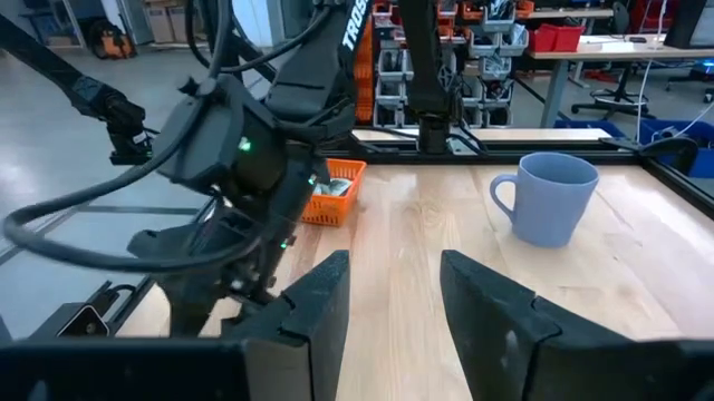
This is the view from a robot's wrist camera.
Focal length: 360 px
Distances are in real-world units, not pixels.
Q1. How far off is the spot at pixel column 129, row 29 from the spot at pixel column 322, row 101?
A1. 6.765 m

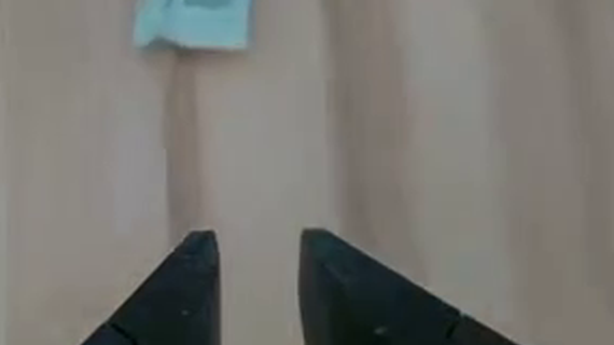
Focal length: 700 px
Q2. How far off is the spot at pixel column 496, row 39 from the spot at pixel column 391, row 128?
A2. 0.041 m

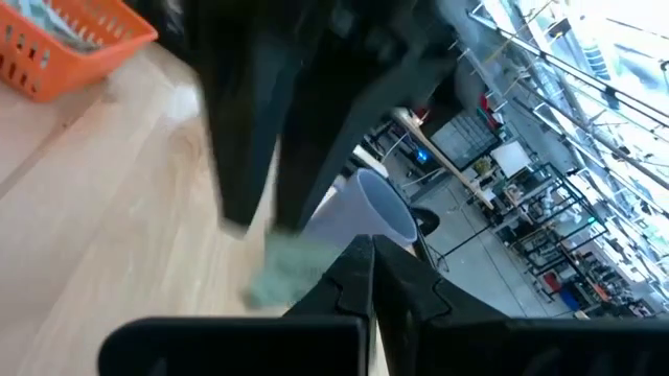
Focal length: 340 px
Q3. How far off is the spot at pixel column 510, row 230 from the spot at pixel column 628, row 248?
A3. 1.343 m

